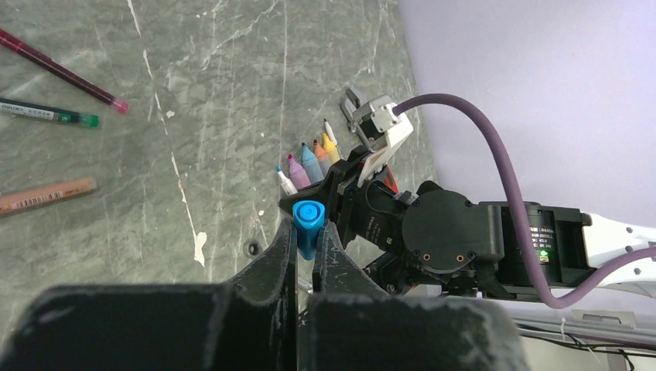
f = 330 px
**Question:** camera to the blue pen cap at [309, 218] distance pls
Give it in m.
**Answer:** 0.127 metres.

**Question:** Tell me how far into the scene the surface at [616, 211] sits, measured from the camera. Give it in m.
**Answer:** 0.635 metres.

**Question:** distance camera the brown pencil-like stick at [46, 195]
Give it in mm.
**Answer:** 239 millimetres.

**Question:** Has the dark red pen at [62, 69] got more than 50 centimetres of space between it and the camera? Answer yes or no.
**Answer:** No.

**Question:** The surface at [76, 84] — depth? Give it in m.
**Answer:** 0.263 metres.

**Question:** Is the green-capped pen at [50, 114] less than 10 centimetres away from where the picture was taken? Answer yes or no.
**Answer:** No.

